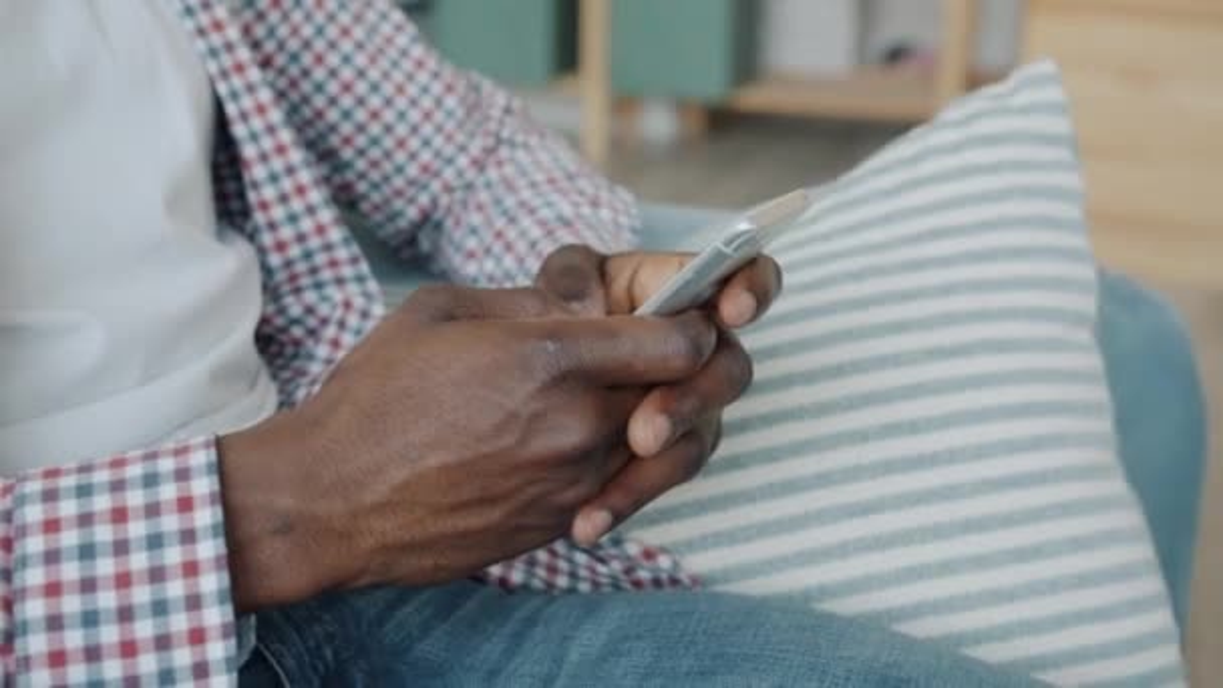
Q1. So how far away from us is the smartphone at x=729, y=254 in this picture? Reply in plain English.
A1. Measured from the camera, the smartphone at x=729, y=254 is 1.091 m away.

